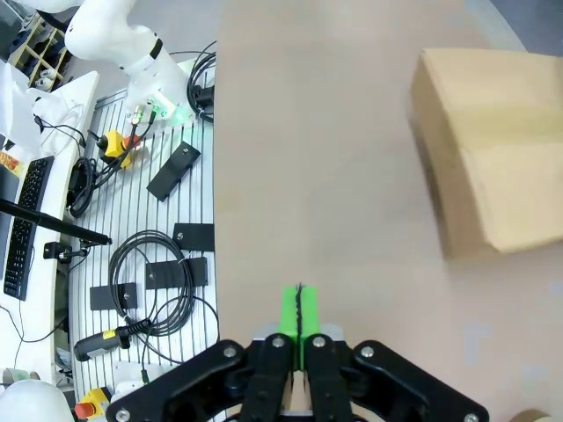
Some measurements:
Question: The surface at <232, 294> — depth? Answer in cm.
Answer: 46.4 centimeters

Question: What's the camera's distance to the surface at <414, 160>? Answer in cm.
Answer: 46.0 centimeters

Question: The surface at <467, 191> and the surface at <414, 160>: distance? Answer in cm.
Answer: 18.1 centimeters

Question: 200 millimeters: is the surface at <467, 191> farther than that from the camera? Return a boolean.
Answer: true

